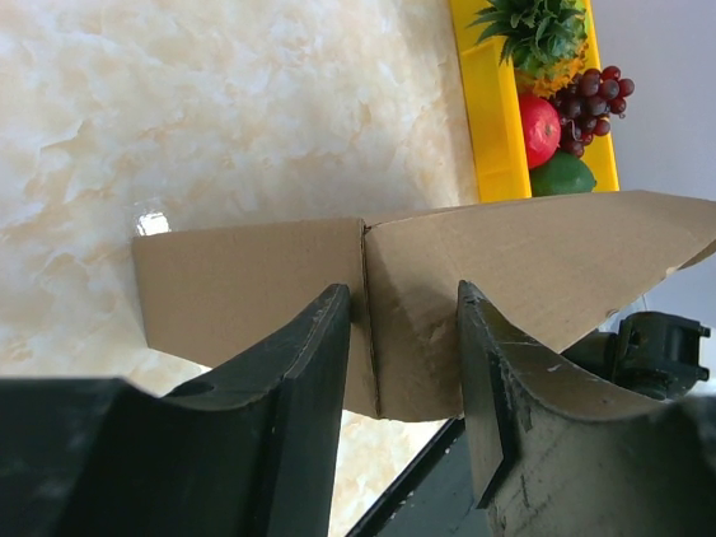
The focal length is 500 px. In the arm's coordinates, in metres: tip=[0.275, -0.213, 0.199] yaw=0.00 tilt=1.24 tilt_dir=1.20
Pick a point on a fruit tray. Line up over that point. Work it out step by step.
Fruit tray: pixel (488, 82)
Spot straight below the gripper: (401, 296)
Error right in the picture ≈ 0.271 m
Error up in the picture ≈ 0.232 m
Picture right, in the arm's axes = (cos(yaw), sin(yaw)) = (cos(0.00), sin(0.00)) = (1.000, 0.000)
Picture up, in the arm's axes = (-sin(yaw), cos(yaw)) = (0.000, 1.000)
Move = error right × picture right + error up × picture up = 0.271 × (1.000, 0.000) + 0.232 × (0.000, 1.000) = (0.271, 0.232) m
Target = tip + move = (0.275, -0.213) + (0.271, 0.232) = (0.546, 0.019) m
Distance to move = √(0.271² + 0.232²) = 0.357 m
Lined up before the move (within 0.02 m)? 0.357 ≥ 0.02, so no
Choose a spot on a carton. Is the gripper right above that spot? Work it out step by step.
Carton: pixel (560, 262)
Spot straight below the gripper: (401, 296)
Error right in the picture ≈ 0.071 m
Error up in the picture ≈ 0.016 m
Picture right, in the arm's axes = (cos(yaw), sin(yaw)) = (cos(0.00), sin(0.00)) = (1.000, 0.000)
Picture up, in the arm's axes = (-sin(yaw), cos(yaw)) = (0.000, 1.000)
Move = error right × picture right + error up × picture up = 0.071 × (1.000, 0.000) + 0.016 × (0.000, 1.000) = (0.071, 0.016) m
Target = tip + move = (0.275, -0.213) + (0.071, 0.016) = (0.346, -0.197) m
Distance to move = √(0.071² + 0.016²) = 0.073 m
Lined up (within 0.02 m)? 0.073 ≥ 0.02, so no
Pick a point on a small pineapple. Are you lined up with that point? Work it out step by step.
Small pineapple: pixel (532, 12)
Spot straight below the gripper: (401, 296)
Error right in the picture ≈ 0.231 m
Error up in the picture ≈ 0.253 m
Picture right, in the arm's axes = (cos(yaw), sin(yaw)) = (cos(0.00), sin(0.00)) = (1.000, 0.000)
Picture up, in the arm's axes = (-sin(yaw), cos(yaw)) = (0.000, 1.000)
Move = error right × picture right + error up × picture up = 0.231 × (1.000, 0.000) + 0.253 × (0.000, 1.000) = (0.231, 0.253) m
Target = tip + move = (0.275, -0.213) + (0.231, 0.253) = (0.506, 0.040) m
Distance to move = √(0.231² + 0.253²) = 0.343 m
Lined up (within 0.02 m)? 0.343 ≥ 0.02, so no
